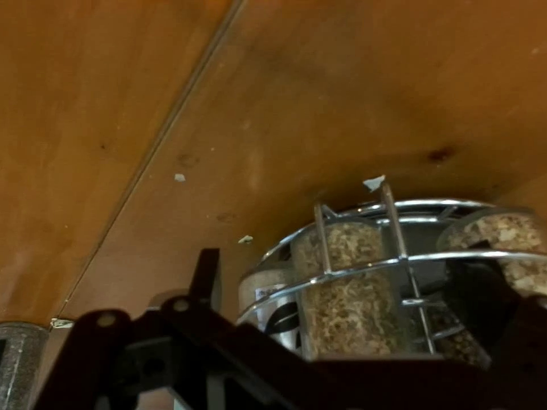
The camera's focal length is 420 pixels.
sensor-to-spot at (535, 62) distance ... 0.14 m.
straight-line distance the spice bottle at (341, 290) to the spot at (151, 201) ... 0.09 m.
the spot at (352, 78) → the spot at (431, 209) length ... 0.08 m.
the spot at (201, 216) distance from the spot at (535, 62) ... 0.15 m.
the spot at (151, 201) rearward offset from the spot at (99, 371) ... 0.11 m.
